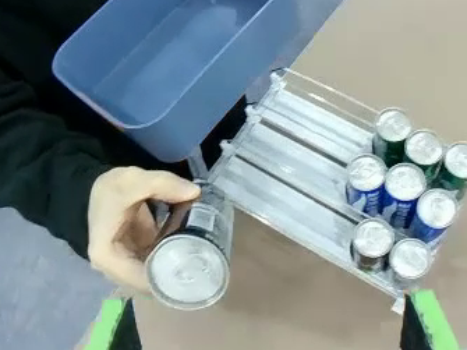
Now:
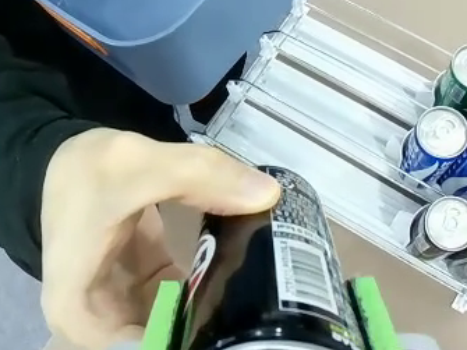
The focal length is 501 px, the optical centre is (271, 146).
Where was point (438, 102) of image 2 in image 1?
[373, 151]
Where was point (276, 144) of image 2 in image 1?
[256, 186]
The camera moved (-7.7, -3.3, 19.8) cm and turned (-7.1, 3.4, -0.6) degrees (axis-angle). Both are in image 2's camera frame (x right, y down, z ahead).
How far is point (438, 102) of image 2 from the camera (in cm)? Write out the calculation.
Same point in image 1: (373, 151)
Lens distortion: too large to triangulate
Depth by eye ≈ 53.4 cm
